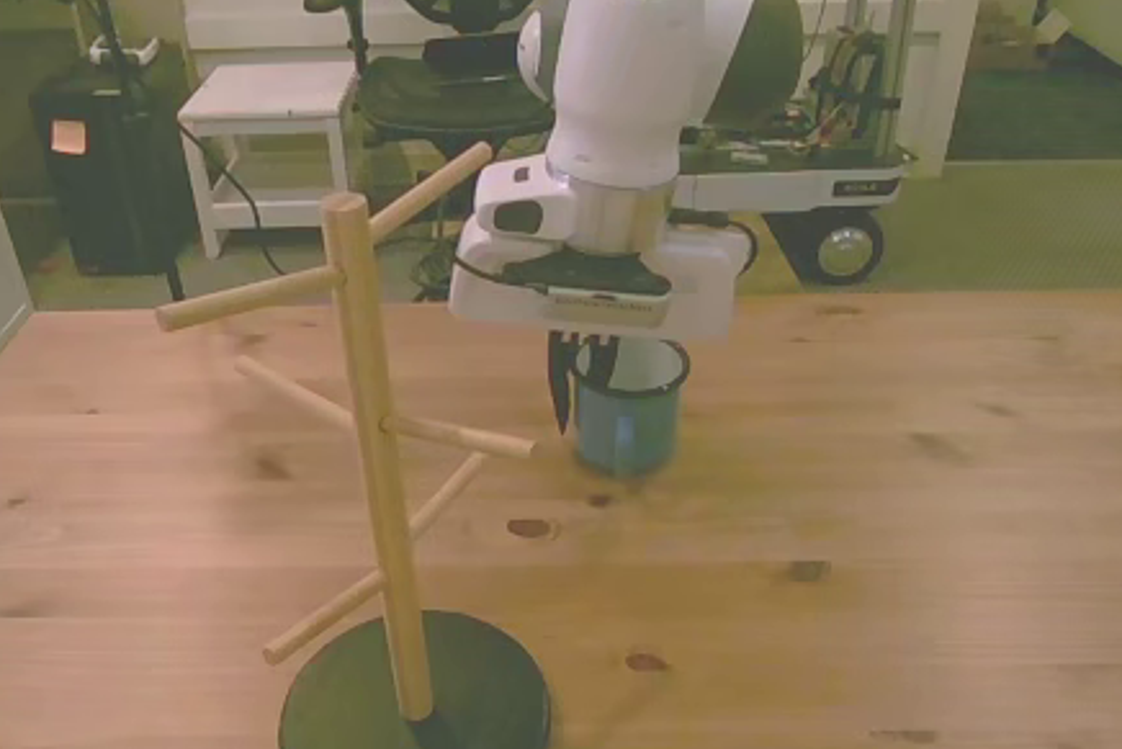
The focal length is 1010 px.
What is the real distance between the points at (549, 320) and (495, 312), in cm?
3.9
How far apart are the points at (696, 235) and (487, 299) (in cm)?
14.9
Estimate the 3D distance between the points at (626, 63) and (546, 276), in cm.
16.3
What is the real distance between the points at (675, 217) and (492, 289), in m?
0.133
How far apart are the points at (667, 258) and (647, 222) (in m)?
0.044
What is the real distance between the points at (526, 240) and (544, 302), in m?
0.056
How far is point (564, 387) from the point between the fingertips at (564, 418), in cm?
3.9
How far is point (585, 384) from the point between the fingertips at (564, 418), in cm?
4.4
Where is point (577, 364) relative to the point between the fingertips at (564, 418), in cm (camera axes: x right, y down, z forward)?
0.6, -4.2, -4.3
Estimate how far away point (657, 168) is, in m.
0.629
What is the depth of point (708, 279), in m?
0.691
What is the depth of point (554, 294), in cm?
70.2
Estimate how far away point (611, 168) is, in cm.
62.2
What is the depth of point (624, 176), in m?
0.623
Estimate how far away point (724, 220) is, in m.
0.679
